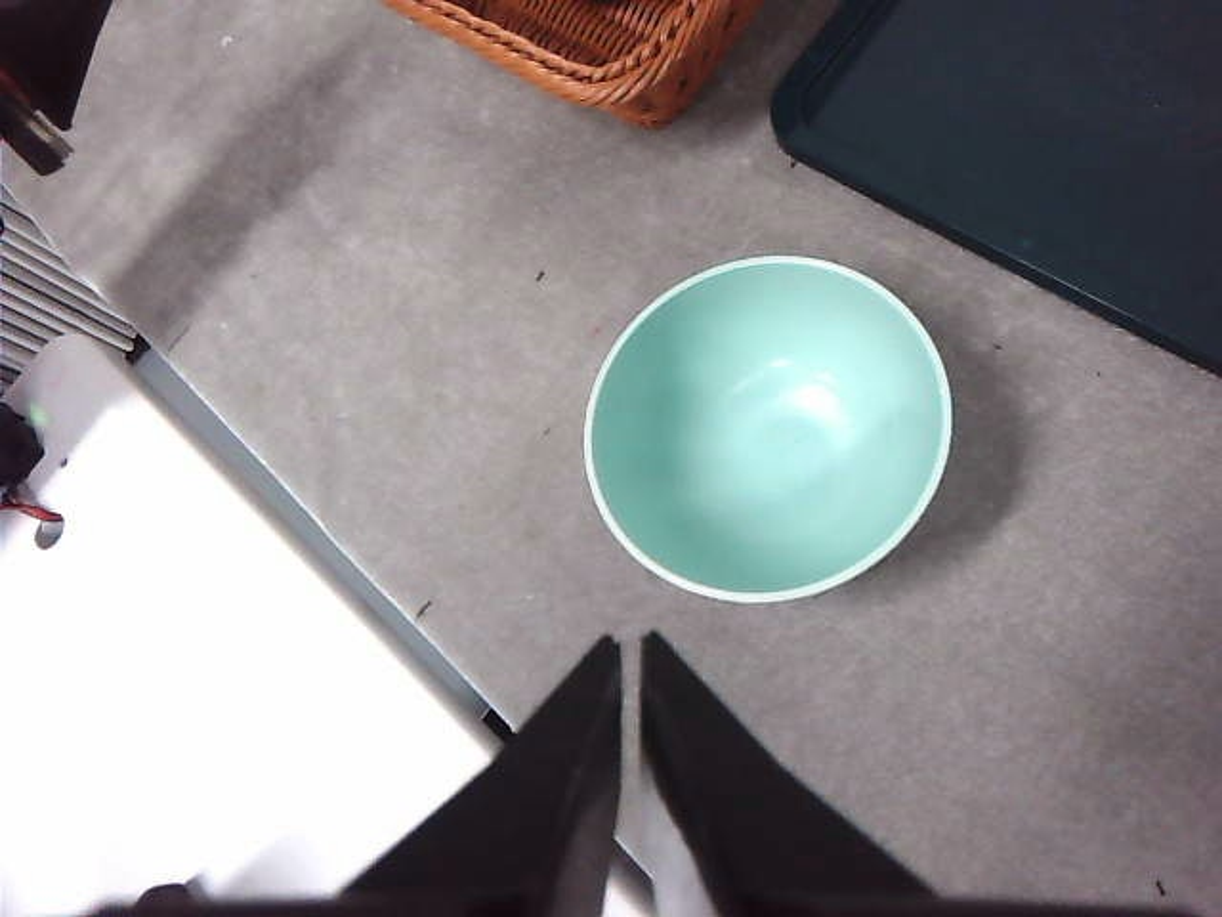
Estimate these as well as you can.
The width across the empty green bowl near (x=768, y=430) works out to 12.3 cm.
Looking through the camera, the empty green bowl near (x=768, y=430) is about 33.8 cm away.
